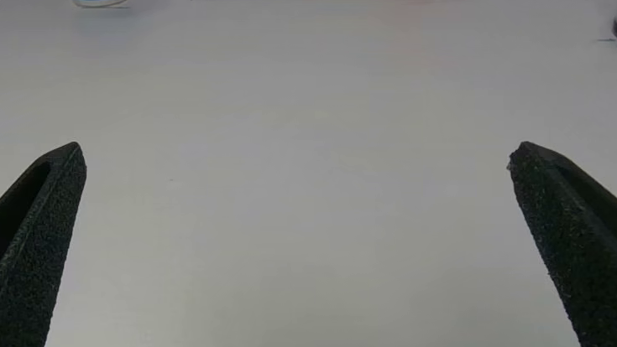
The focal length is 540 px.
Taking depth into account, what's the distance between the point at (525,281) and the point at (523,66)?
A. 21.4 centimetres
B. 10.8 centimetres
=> A
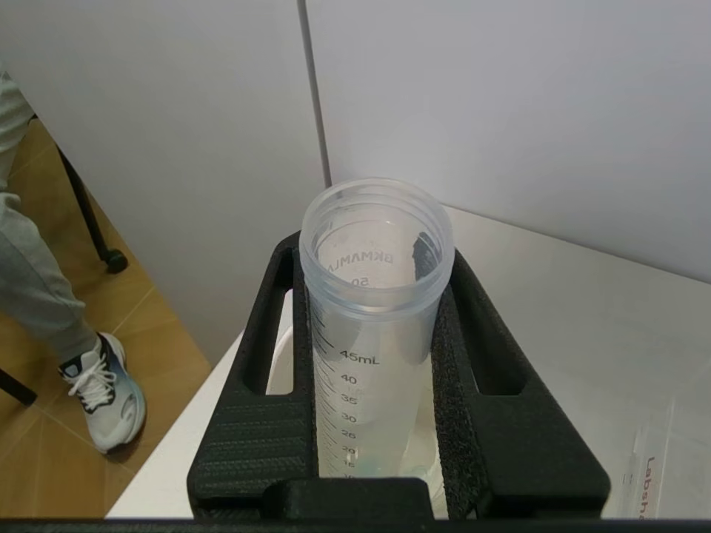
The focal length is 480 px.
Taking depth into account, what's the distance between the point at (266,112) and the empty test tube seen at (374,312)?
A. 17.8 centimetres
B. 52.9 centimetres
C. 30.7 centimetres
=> C
